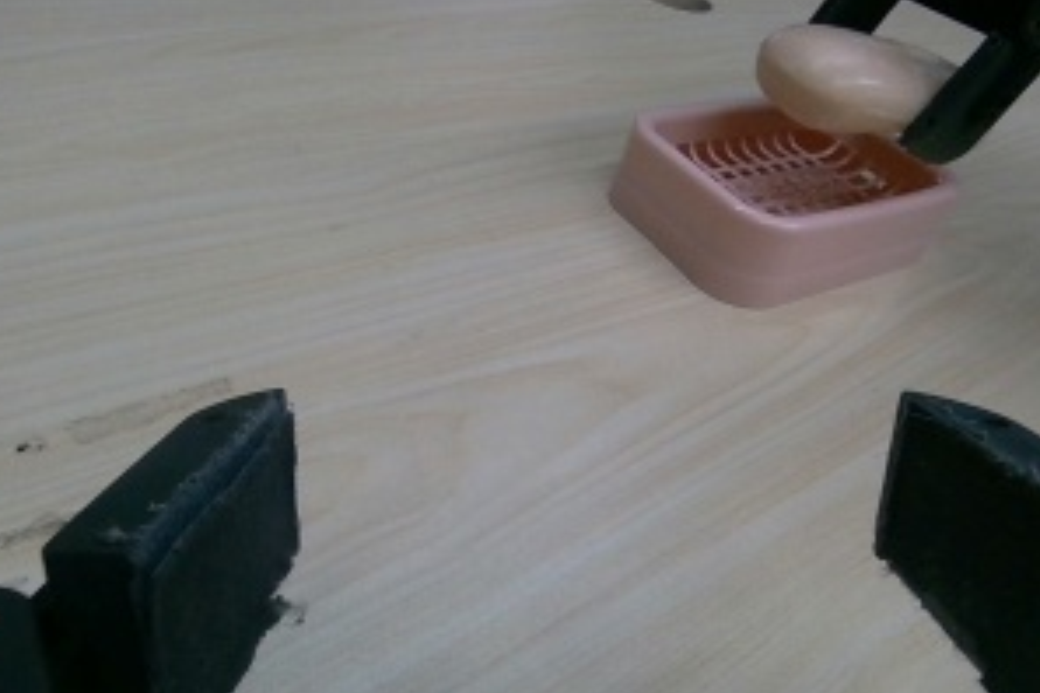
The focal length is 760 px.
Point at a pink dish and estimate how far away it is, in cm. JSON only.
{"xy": [793, 246], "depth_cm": 25.7}
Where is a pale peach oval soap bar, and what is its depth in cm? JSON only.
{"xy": [849, 78], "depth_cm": 24.8}
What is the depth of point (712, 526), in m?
0.200
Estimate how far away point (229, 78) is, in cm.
32.1
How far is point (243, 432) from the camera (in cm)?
8.2
